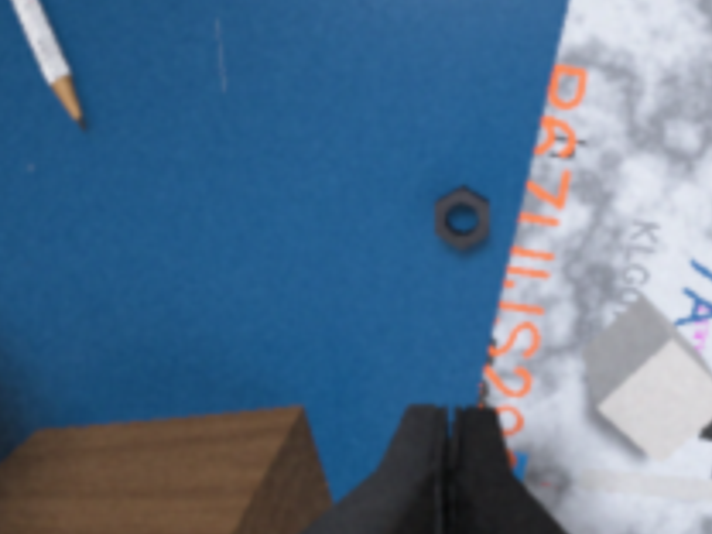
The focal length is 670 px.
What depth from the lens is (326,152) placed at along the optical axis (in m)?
0.21

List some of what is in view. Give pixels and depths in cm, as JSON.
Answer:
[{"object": "nut", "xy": [460, 234], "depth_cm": 20.0}, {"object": "block", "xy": [652, 381], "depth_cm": 16.5}, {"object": "bin", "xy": [128, 518], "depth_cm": 18.2}]

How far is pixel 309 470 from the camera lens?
0.744 ft

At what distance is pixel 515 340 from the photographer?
8.33 inches

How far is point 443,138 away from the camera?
19.9cm

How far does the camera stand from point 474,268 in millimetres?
208

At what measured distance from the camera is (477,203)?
19.3cm
